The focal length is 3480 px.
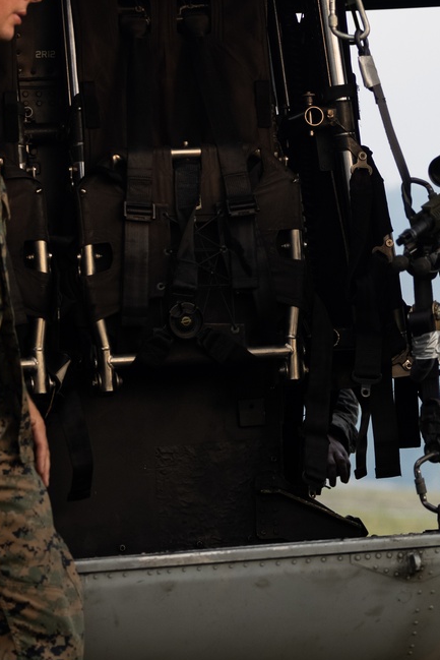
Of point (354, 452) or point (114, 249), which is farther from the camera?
point (354, 452)

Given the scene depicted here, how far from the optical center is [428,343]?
8684mm

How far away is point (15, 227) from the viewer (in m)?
8.60

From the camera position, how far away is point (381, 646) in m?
8.30

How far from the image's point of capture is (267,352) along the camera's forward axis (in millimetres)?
8781

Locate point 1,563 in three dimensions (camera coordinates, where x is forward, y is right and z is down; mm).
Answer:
(7339, -460, 493)

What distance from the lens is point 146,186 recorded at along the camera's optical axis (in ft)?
28.7

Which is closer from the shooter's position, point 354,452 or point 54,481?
point 54,481

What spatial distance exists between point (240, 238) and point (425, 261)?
0.47 meters

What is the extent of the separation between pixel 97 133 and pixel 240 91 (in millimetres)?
460

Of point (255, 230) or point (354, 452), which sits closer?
point (255, 230)

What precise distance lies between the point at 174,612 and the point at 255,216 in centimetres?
122

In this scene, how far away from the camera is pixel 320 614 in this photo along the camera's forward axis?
817 centimetres

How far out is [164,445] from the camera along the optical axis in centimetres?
911

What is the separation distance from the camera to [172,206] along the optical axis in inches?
347

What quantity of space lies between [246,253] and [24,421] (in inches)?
52.9

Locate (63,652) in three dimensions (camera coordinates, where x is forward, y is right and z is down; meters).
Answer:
(7.45, -0.34, 0.69)

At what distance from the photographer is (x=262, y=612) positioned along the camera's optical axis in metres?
8.10

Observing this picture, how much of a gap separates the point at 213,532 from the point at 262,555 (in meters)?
1.03

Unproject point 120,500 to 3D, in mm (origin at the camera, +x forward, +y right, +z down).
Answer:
(9085, -260, 446)

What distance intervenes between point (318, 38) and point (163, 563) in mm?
2509
